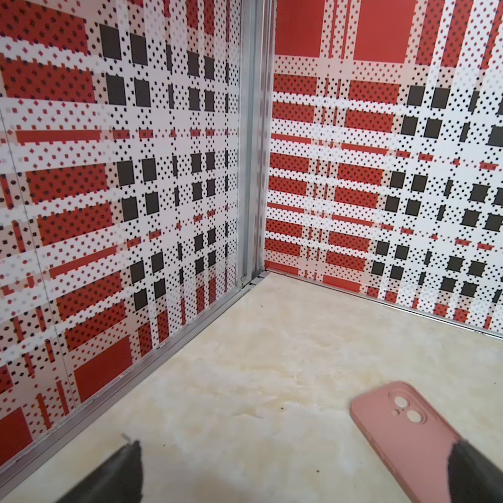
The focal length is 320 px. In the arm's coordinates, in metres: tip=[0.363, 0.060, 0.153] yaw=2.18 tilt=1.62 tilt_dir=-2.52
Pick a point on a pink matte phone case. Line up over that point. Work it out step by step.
Pink matte phone case: at (410, 438)
Spot straight below the gripper: below the picture
Error right in the picture ≈ 0.118 m
Error up in the picture ≈ 0.139 m
Picture right, in the arm's axes = (cos(yaw), sin(yaw)) = (cos(2.18), sin(2.18)) = (-0.572, 0.820)
Picture up, in the arm's axes = (-sin(yaw), cos(yaw)) = (-0.820, -0.572)
Move = error right · picture right + error up · picture up = 0.118 · (-0.572, 0.820) + 0.139 · (-0.820, -0.572) = (-0.181, 0.017) m
Target = tip + move = (0.363, 0.060) + (-0.181, 0.017) = (0.182, 0.077) m
Length of the move = √((-0.181)² + 0.017²) = 0.182 m
Lined up before the move (within 0.02 m)? 0.182 ≥ 0.02, so no
